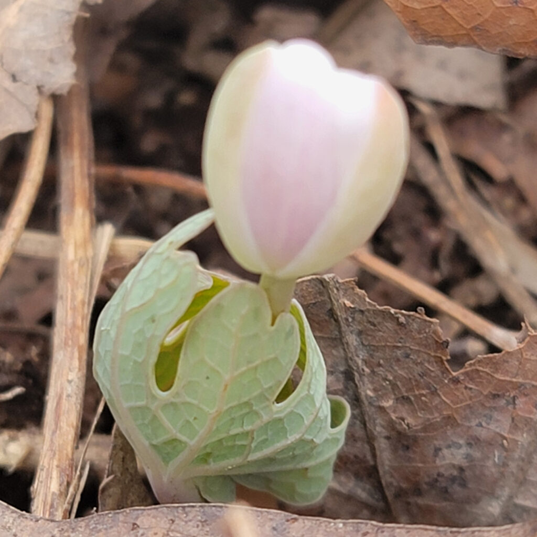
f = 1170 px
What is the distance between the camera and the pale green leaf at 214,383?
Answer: 0.128 meters
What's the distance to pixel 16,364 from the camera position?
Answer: 0.176 meters
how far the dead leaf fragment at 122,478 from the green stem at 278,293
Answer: 0.039 meters
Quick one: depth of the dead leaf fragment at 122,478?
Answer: 0.147 meters
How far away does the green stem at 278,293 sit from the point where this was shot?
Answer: 0.124 meters
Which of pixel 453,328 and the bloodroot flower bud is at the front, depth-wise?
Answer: the bloodroot flower bud
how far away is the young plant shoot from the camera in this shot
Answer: 0.124 meters
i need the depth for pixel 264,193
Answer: 0.110 meters
